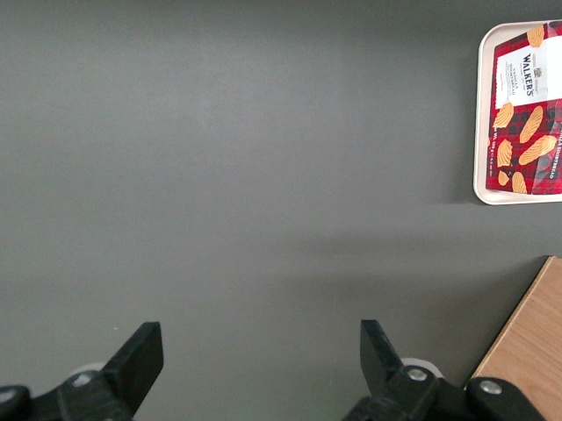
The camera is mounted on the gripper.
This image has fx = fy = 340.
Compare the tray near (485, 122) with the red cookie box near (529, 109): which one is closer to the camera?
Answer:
the red cookie box
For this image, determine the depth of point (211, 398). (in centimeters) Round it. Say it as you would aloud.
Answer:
sixty-two centimetres
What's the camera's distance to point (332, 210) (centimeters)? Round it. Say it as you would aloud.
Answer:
fifty-five centimetres
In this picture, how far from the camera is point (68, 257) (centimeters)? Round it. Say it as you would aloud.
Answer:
fifty-seven centimetres
